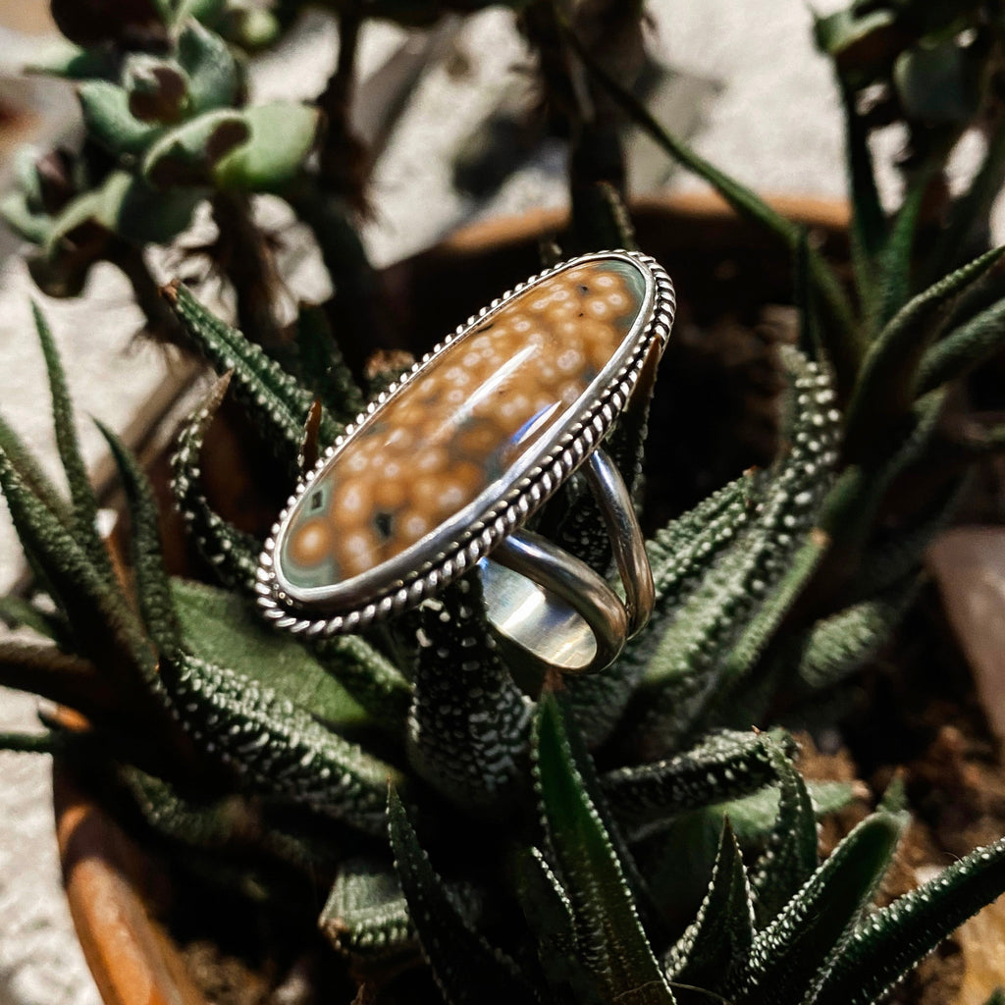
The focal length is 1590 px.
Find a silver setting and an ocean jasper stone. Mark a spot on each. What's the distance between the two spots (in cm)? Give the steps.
Silver setting: pixel (500, 509), depth ≈ 11.1 cm
Ocean jasper stone: pixel (461, 429), depth ≈ 11.5 cm
Difference in the image plane ≈ 0.6 cm
Depth difference = 11.5 - 11.1 = 0.4 cm
Straight-line distance = √(difference in the image plane² + depth difference²) = √(0.6² + 0.4²) = 0.7 cm
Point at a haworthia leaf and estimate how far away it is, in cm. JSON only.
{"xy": [742, 580], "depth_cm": 14.9}
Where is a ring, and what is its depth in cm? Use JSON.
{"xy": [489, 471], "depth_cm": 11.2}
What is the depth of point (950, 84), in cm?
17.1
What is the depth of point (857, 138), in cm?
17.9
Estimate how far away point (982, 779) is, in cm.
17.8
